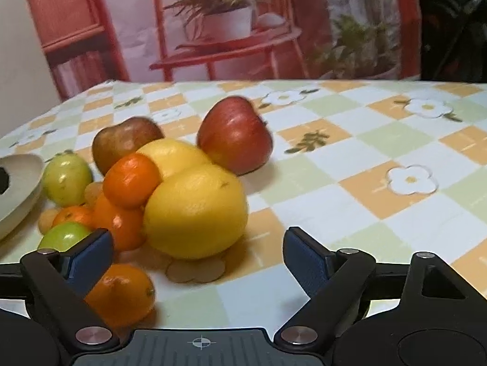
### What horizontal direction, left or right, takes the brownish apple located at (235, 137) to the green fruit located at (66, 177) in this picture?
left

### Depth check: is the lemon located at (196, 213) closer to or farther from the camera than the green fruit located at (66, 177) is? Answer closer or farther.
closer

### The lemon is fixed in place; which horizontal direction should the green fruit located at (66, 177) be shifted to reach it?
right

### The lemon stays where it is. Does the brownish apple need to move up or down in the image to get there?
down

